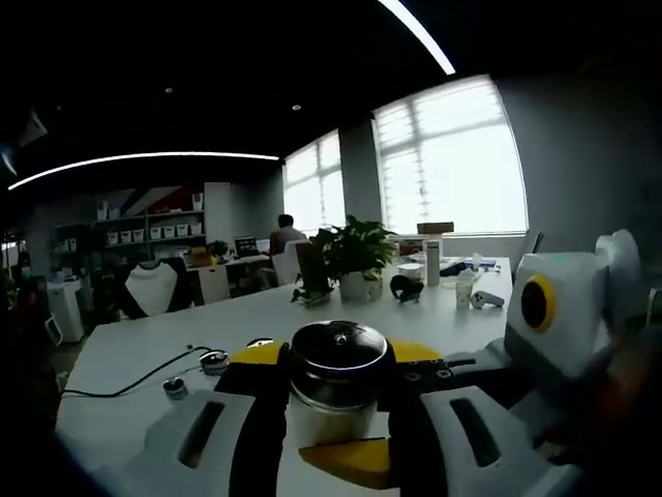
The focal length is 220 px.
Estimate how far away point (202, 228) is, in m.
4.151
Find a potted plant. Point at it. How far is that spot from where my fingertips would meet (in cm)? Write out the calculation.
Where the fingertips would meet: at (333, 330), depth ≈ 12.4 cm
Potted plant: at (357, 251), depth ≈ 90.2 cm
Forward = object depth - fingertip depth = 90.2 - 12.4 = 77.8 cm
Right of the fingertips ≈ 8.3 cm
Down from the fingertips ≈ -3.0 cm
Distance = sqrt(forward^2 + right^2 + down^2) = sqrt(77.8^2 + 8.3^2 + (-3.0)^2) = 78.3 cm
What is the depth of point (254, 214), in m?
5.128
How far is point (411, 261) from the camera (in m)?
1.578
